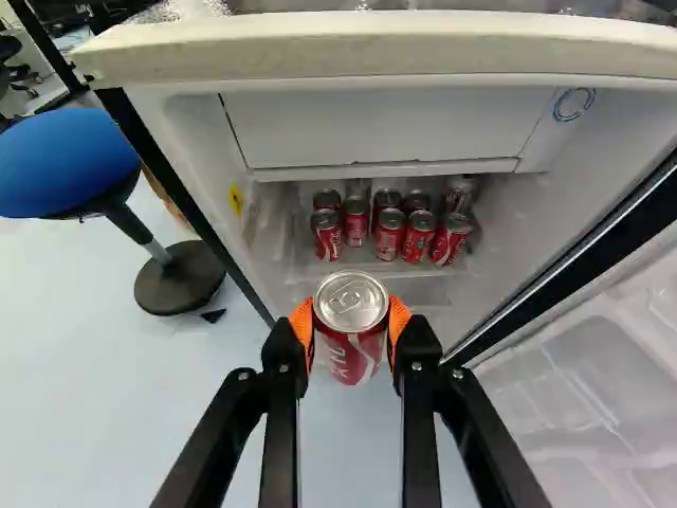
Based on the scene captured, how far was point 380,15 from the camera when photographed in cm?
15.8

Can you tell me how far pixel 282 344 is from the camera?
0.14 metres

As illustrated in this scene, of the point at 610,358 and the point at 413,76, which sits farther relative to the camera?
the point at 610,358

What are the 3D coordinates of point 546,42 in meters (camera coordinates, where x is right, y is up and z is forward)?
(0.116, 0.130, 0.143)

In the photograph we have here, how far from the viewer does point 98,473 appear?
643mm

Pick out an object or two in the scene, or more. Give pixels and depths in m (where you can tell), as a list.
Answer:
- red can (351,343): 0.186 m
- blue stool (67,159): 0.449 m
- shelf (372,270)

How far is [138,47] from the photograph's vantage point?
138 mm

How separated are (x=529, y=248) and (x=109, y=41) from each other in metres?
0.46

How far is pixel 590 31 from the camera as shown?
14.7 cm

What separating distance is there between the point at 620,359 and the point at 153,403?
3.413ft

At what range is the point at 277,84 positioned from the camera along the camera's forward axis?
15.6 centimetres

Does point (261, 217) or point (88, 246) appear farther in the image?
point (88, 246)

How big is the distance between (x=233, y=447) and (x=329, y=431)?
714mm

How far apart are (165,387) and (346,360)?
852 mm

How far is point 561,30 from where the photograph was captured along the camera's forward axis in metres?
0.14

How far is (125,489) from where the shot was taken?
0.63 m

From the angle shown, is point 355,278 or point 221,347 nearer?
point 355,278

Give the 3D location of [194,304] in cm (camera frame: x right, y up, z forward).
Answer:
(-51.5, -13.2, 84.0)
